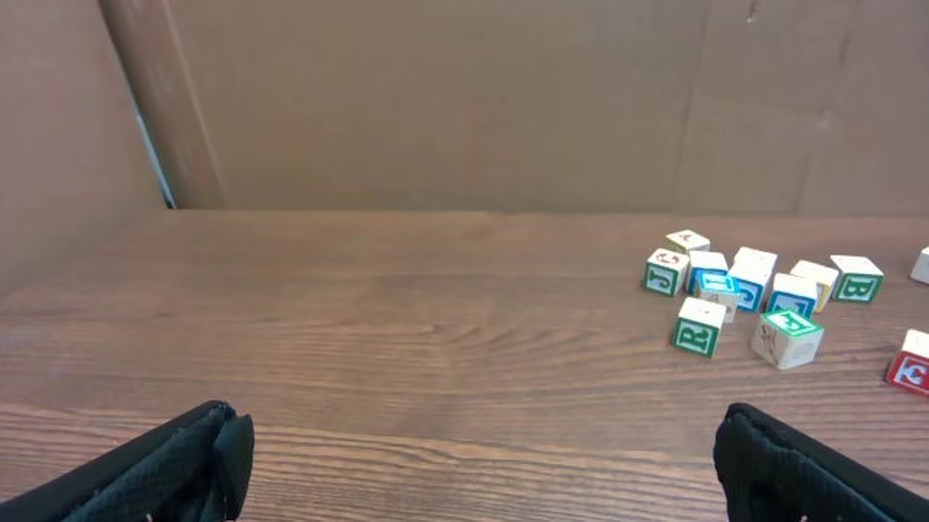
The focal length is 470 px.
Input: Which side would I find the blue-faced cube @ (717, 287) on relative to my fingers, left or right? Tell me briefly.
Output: Right, that's it.
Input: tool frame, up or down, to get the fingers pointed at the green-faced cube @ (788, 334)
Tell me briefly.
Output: Shift down.
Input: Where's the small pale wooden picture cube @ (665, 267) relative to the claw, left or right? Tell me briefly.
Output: Looks like right.
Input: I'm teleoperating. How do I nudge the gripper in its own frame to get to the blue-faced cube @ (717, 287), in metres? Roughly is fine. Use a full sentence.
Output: It's 0.21 metres to the right, 0.12 metres down and 0.26 metres forward in the gripper's frame.
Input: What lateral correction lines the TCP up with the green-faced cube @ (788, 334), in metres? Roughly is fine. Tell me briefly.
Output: Just about 0.23 metres to the right.
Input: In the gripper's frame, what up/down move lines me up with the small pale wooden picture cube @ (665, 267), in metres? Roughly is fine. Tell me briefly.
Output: You'd move 0.12 metres down.
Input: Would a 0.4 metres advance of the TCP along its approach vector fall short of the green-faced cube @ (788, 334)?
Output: No
